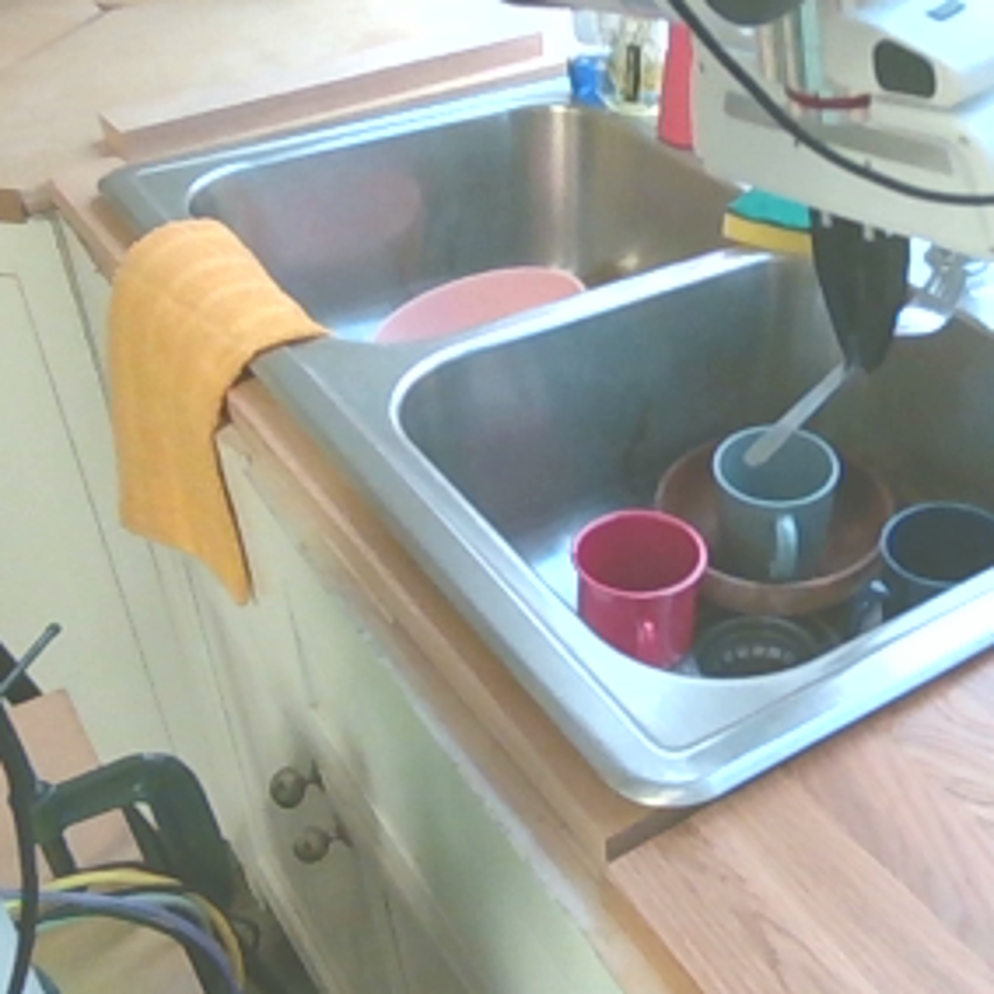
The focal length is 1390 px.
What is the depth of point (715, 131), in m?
0.727
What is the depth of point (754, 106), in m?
0.700
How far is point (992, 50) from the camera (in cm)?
58.8
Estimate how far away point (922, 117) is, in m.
0.609
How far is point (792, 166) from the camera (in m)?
0.699
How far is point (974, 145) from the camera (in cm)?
60.0
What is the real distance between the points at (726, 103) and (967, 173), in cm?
15.1
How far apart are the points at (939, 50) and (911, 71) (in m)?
0.015
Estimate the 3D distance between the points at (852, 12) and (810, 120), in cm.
8.4
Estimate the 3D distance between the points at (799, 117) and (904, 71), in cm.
9.4
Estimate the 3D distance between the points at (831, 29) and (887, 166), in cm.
7.6
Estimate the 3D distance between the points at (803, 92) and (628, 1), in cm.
12.6
